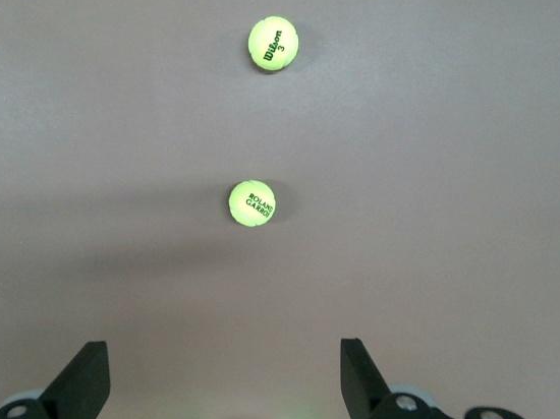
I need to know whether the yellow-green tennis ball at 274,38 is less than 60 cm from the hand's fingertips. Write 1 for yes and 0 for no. 1
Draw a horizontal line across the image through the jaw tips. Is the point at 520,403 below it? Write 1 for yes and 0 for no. 1
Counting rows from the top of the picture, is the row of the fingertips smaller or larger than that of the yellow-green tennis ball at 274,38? larger
